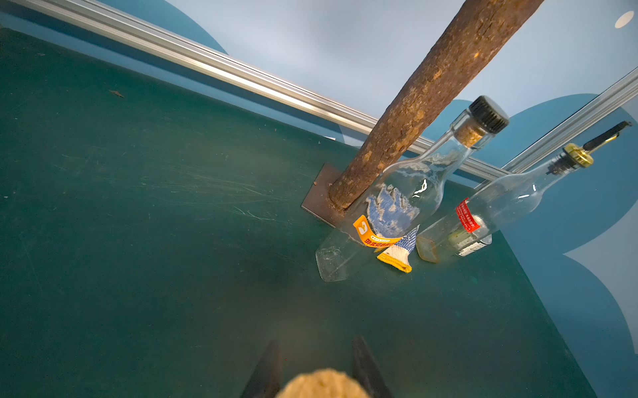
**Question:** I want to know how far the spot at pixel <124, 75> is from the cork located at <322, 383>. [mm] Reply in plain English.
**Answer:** The actual distance between the spot at pixel <124, 75> and the cork located at <322, 383> is close to 530 millimeters.

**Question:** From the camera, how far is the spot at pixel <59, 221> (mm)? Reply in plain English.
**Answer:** The distance between the lens and the spot at pixel <59, 221> is 245 millimeters.

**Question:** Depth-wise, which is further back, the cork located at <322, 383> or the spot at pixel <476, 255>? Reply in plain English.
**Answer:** For the cork located at <322, 383> versus the spot at pixel <476, 255>, the deeper object is the spot at pixel <476, 255>.

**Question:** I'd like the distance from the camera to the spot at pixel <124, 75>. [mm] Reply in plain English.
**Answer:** The distance between the lens and the spot at pixel <124, 75> is 383 millimeters.

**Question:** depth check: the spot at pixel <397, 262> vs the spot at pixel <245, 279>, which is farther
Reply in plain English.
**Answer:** Of the spot at pixel <397, 262> and the spot at pixel <245, 279>, the more distant from the viewpoint is the spot at pixel <397, 262>.

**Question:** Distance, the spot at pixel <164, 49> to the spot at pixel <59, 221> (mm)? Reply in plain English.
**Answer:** The segment joining the spot at pixel <164, 49> and the spot at pixel <59, 221> has a length of 280 millimeters.

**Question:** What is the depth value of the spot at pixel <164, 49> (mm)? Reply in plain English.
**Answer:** Looking through the camera, the spot at pixel <164, 49> is about 355 millimeters away.

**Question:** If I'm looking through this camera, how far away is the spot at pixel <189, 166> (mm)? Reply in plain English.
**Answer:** From the viewpoint of this photo, the spot at pixel <189, 166> is 342 millimeters away.

